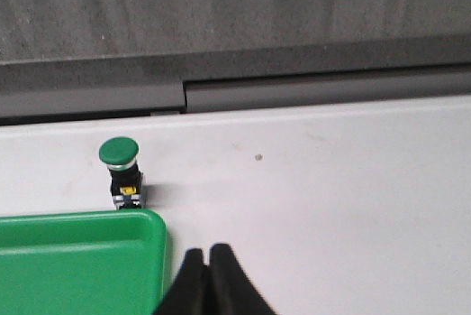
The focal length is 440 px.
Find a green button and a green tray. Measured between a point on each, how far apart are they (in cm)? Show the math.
Green button: at (118, 151), depth ≈ 42.6 cm
Green tray: at (30, 300), depth ≈ 39.9 cm
Difference across the image ≈ 15.2 cm
Depth difference = 42.6 - 39.9 = 2.7 cm
Distance = √(difference across the image² + depth difference²) = √(15.2² + 2.7²) = 15.4 cm
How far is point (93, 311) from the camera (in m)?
0.387
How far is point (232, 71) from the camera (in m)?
0.537
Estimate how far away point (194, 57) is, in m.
0.523
